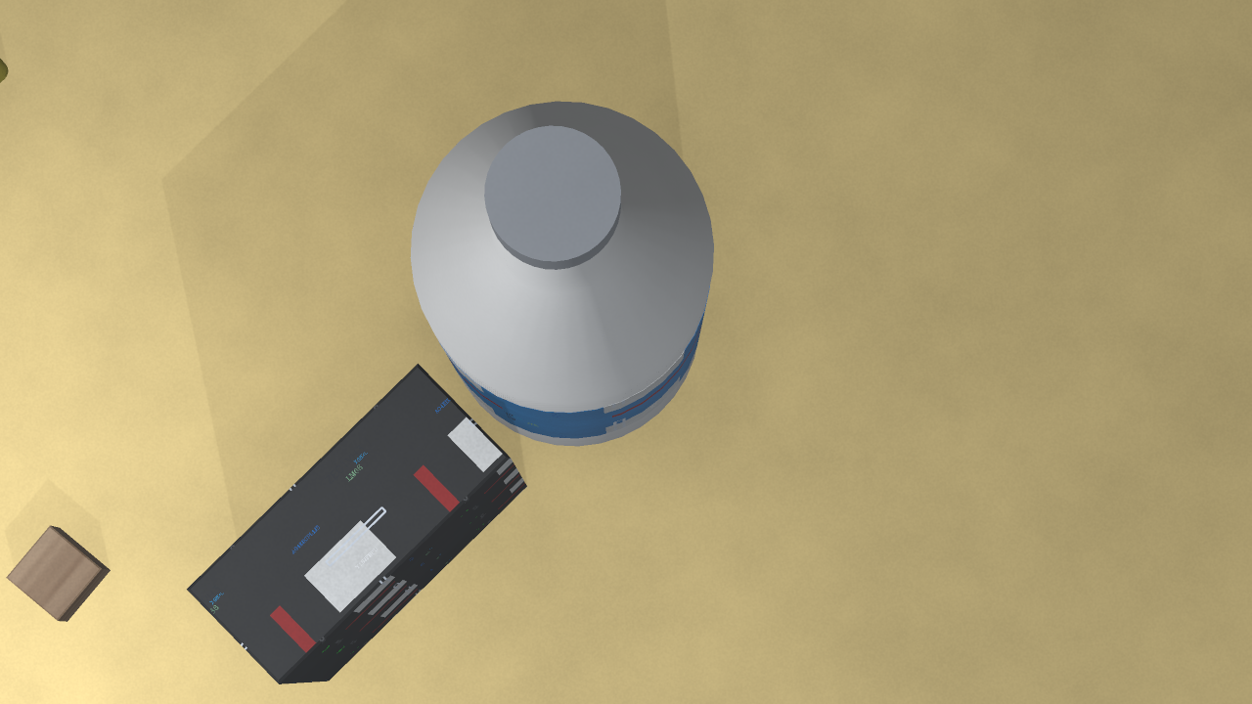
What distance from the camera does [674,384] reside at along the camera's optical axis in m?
1.05

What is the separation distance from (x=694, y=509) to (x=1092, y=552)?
11.9 centimetres

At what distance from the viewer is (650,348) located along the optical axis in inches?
35.91

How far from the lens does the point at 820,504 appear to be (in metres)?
1.10

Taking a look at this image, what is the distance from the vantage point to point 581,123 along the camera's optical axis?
2.981 feet

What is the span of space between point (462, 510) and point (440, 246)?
3.59 inches

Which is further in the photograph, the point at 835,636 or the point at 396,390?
the point at 835,636

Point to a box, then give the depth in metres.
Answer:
(360, 533), 0.946 metres

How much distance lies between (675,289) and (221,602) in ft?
0.48

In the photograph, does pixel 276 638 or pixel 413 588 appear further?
pixel 413 588

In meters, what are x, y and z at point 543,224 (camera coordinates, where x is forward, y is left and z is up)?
(0.809, 0.018, 0.028)

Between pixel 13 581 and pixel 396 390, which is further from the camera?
pixel 13 581

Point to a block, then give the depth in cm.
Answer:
(58,574), 108.4 cm

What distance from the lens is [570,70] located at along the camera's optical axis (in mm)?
1116

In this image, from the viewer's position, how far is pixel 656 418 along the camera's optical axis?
1.11m

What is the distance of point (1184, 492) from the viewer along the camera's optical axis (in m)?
1.10

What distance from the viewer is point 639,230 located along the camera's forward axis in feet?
2.89

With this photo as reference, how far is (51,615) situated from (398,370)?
12.6 centimetres

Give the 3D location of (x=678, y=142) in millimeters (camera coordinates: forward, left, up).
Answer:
(1114, -16, 63)
